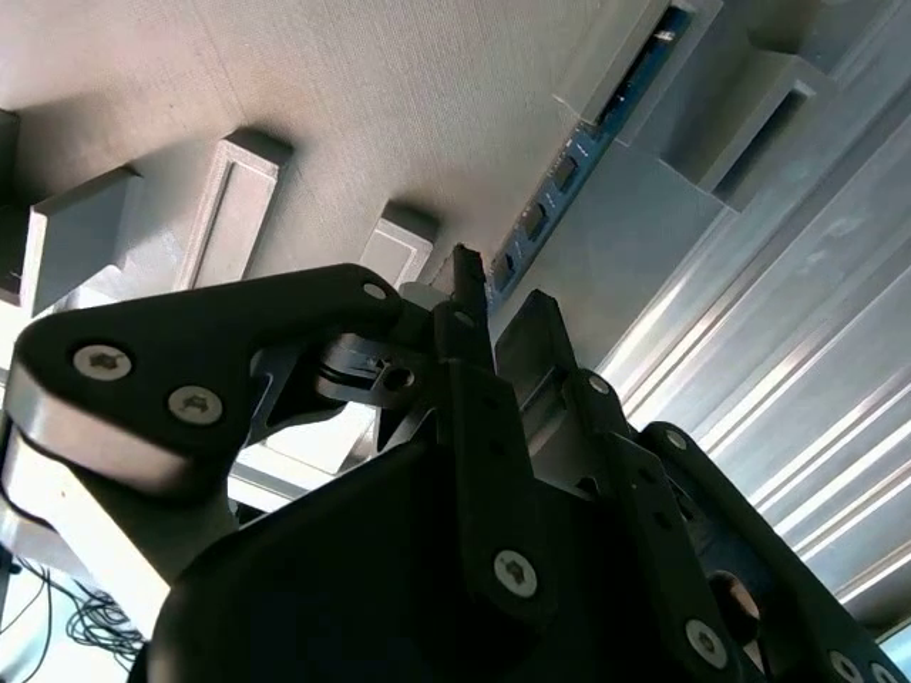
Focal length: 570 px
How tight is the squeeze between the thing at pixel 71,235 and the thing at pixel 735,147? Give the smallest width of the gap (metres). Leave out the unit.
0.155
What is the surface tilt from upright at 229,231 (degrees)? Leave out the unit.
87
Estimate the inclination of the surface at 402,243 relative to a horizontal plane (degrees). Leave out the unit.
7
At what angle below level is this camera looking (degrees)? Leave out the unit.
57
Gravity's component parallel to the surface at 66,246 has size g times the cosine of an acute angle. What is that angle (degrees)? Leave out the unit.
3
